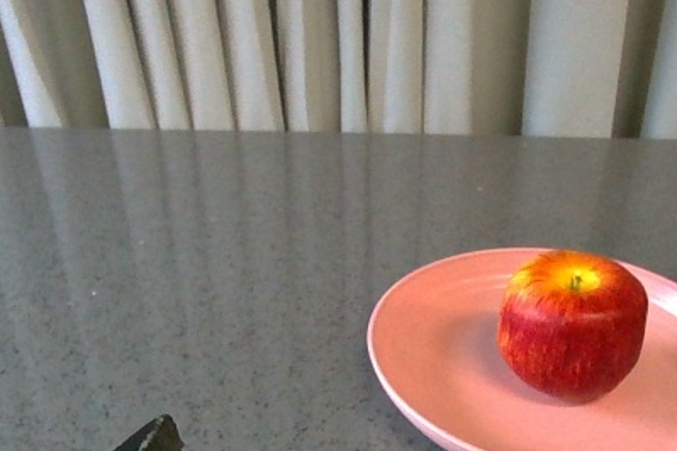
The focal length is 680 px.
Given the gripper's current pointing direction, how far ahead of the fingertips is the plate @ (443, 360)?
21.9 cm

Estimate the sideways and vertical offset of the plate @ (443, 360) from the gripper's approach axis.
right by 1.9 cm, then down by 15.1 cm

